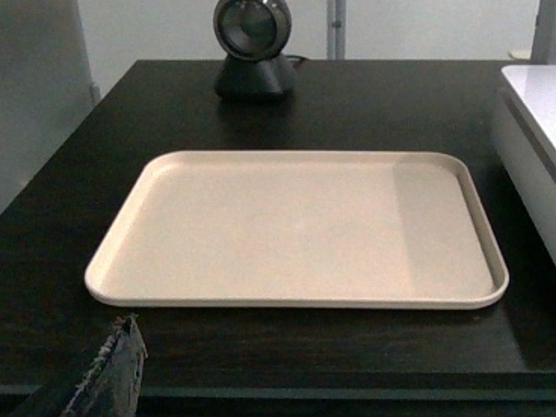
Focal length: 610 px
### Tell me how far into the scene the spot at (200, 228) sits, measured from the camera. In mm, please.
509 millimeters

### I'm wondering how far the spot at (98, 278) is from the spot at (393, 198). In mm, please.
250 millimeters

### Give me the range from the camera to the spot at (393, 198). In mm, please.
530 millimeters

### Camera distance of the spot at (355, 248) in mm?
471 millimeters

